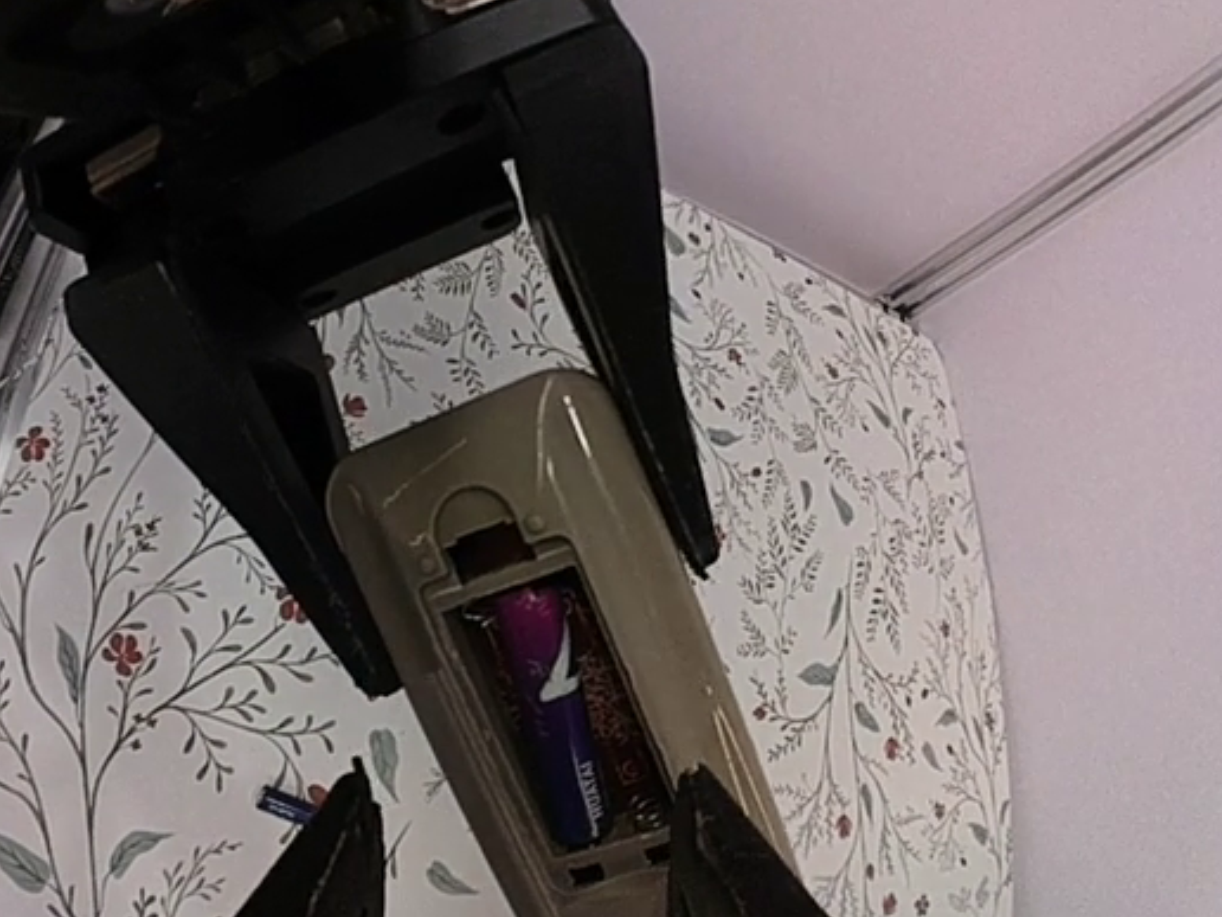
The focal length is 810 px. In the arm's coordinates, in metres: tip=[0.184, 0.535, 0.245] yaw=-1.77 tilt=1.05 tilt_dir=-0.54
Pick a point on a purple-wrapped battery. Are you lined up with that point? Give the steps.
Purple-wrapped battery: pixel (526, 614)
Going straight down, the gripper lands at: (217, 791)
Offset right in the picture: about 0.005 m
Offset up in the picture: about 0.027 m
Picture right, in the arm's axes = (cos(yaw), sin(yaw)) = (cos(-1.77), sin(-1.77)) = (-0.198, -0.980)
Picture up, in the arm's axes = (-sin(yaw), cos(yaw)) = (0.980, -0.198)
Move = offset right * picture right + offset up * picture up = 0.005 * (-0.198, -0.980) + 0.027 * (0.980, -0.198) = (0.025, -0.010) m
Goal = tip + move = (0.184, 0.535) + (0.025, -0.010) = (0.209, 0.525) m
Length of the move = sqrt(0.025^2 + (-0.010)^2) = 0.027 m
Lined up (within 0.02 m)? 0.027 >= 0.02, so no
